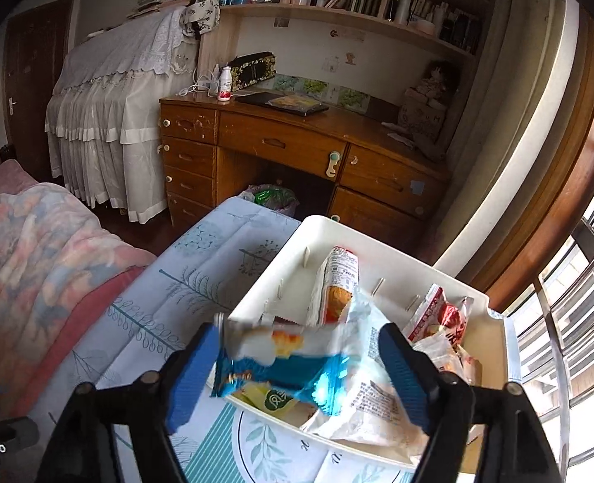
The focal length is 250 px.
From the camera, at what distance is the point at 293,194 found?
4.211 feet

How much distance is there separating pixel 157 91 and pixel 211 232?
99.9 centimetres

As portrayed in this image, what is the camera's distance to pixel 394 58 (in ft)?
2.877

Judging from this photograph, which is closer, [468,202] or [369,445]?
[369,445]

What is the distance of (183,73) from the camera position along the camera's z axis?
0.948 m

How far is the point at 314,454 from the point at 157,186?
1352 millimetres

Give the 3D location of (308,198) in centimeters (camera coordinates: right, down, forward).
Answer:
(6.1, -22.3, 131.2)

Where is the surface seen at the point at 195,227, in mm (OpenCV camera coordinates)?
(-168, -25, 395)

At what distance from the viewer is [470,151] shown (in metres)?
0.562

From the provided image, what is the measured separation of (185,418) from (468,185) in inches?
26.89

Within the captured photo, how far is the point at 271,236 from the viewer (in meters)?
0.410

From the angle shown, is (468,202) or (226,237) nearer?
(226,237)

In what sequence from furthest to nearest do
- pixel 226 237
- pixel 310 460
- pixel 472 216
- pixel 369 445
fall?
pixel 472 216, pixel 226 237, pixel 310 460, pixel 369 445

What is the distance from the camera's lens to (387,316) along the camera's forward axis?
330 mm

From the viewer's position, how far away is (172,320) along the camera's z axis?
270 mm

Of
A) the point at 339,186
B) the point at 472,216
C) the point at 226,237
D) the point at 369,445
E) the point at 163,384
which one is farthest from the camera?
the point at 339,186

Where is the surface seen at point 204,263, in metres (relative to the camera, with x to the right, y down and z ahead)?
(-0.132, 0.031, 0.344)

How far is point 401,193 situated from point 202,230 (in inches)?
24.37

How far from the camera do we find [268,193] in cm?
125.7

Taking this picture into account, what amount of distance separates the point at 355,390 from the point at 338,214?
768mm

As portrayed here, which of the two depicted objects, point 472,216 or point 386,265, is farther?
point 472,216

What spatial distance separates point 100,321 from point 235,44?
1431mm

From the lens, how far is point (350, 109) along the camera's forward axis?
3.675 feet
